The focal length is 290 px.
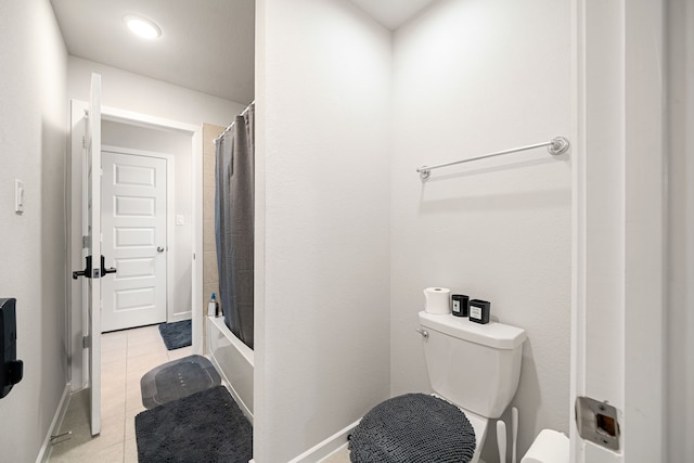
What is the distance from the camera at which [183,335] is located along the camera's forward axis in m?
3.11

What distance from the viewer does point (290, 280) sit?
131cm

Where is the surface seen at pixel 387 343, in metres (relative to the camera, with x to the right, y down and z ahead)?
(0.24, 0.66, 1.73)

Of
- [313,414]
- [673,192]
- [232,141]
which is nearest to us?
[673,192]

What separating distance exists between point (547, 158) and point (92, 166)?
220cm

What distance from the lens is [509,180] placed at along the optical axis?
1252mm

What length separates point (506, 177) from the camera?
1259mm

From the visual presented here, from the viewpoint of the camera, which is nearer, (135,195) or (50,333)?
(50,333)

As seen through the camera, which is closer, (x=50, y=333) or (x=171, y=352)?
(x=50, y=333)

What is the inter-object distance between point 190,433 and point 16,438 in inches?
29.3

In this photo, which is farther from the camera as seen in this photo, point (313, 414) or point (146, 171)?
point (146, 171)

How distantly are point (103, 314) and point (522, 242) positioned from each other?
4030 mm

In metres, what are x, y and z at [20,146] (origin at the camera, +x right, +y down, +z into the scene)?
(-1.28, -0.33, 1.14)

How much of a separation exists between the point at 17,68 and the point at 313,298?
1.48 meters

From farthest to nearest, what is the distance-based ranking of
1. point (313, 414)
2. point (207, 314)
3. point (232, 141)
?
point (207, 314) → point (232, 141) → point (313, 414)

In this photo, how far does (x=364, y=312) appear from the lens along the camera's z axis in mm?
1602

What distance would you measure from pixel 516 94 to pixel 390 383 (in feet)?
5.36

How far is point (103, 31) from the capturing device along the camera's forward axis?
187 centimetres

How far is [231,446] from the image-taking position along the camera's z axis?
4.99ft

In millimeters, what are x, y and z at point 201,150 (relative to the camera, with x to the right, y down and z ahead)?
(-1304, -727, 2605)

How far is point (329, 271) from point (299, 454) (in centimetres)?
84

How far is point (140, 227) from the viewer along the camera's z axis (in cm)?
340

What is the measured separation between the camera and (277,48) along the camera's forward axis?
125 cm
